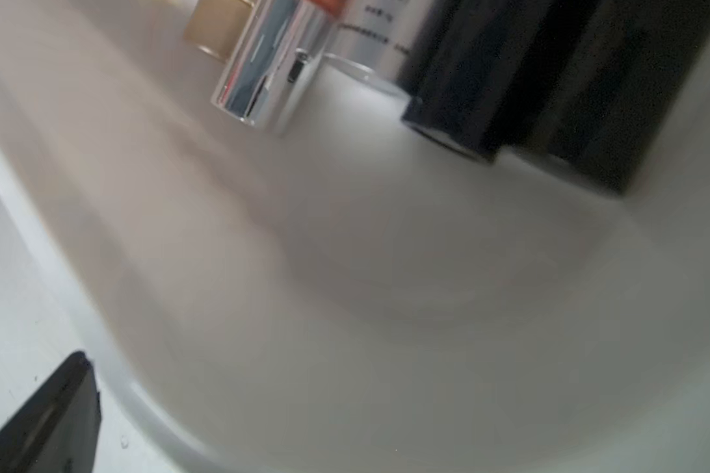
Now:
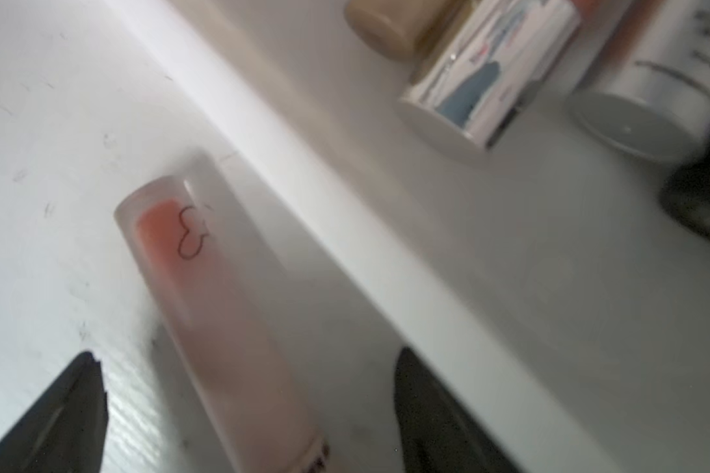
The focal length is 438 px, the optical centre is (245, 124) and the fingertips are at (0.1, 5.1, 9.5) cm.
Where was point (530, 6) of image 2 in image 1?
[284, 9]
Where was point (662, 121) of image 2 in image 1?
[362, 71]
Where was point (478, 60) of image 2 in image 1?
[249, 62]
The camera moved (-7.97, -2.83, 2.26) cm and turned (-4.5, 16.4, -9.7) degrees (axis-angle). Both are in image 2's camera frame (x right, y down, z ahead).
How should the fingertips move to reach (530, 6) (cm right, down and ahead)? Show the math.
In image 1: (284, 9)
Lens distortion: small
Without the rotation = (284, 9) rotated by (4.5, -16.4, 9.7) degrees = (180, -32)
Shift in x = 180 - 530 = -350 px
Pixels from centre = 180 - 245 = -65 px
Depth = (focal length * move right - pixels from centre * move ahead) / shift = (438 * (-7.97) - (-65) * 2.26) / (-350) = (-3490.86 - (-146.9)) / (-350) = -3343.96 / (-350) = 9.6 cm
Right of the camera ~ 6.2 cm
Down from the camera ~ -2.4 cm
From the fingertips = (right, down, depth) - fingertips = (6.2, -2.4, 9.6) - (0.1, 5.1, 9.5) = (6.1, -7.5, 0.1) cm
Would closing now pinch that exact spot? no
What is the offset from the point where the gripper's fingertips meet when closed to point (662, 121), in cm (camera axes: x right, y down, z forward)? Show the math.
In image 1: (362, 71)
Lens distortion: small
Without the rotation = (362, 71) rotated by (4.5, -16.4, 9.7) degrees = (245, 48)
Shift in x = 245 - 662 = -417 px
Pixels from centre = 245 - 245 = 0 px
Depth = (focal length * move right - pixels from centre * move ahead) / shift = (438 * (-7.97) - 0 * 2.26) / (-417) = (-3490.86 - 0) / (-417) = -3490.86 / (-417) = 8.4 cm
Right of the camera = (x - centre x) * depth / focal length = (662 - 245) * 8.4 / 438 = 8.0 cm
Down from the camera = (y - centre y) * depth / focal length = (121 - 124) * 8.4 / 438 = -0.1 cm
From the fingertips = (right, down, depth) - fingertips = (8.0, -0.1, 8.4) - (0.1, 5.1, 9.5) = (7.9, -5.2, -1.1) cm
Would closing now pinch that exact spot? no
